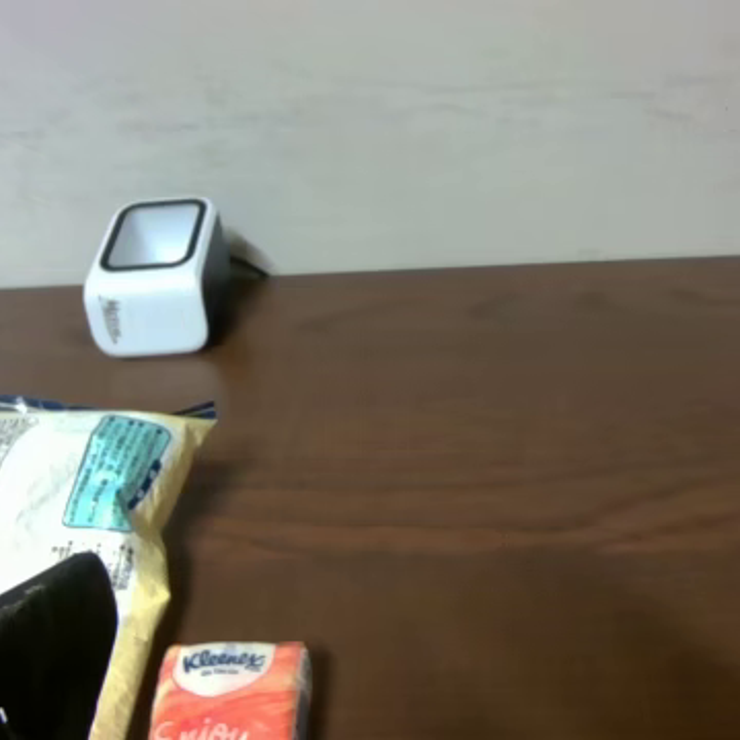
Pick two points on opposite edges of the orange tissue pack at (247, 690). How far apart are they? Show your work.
Actual size ~ 5.2 cm
Endpoints: (157, 690), (309, 690)
Size in the image = 309 - 157 = 152 px
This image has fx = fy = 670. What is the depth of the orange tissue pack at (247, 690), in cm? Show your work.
Depth = focal length * actual size / size in the image = 670 * 5.2 / 152 = 22.9 cm
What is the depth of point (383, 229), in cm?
59.7
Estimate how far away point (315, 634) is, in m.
0.28
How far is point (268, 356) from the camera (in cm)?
49.5
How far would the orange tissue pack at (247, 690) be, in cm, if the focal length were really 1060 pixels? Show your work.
Depth = focal length * actual size / size in the image = 1060 * 5.2 / 152 = 36.3 cm
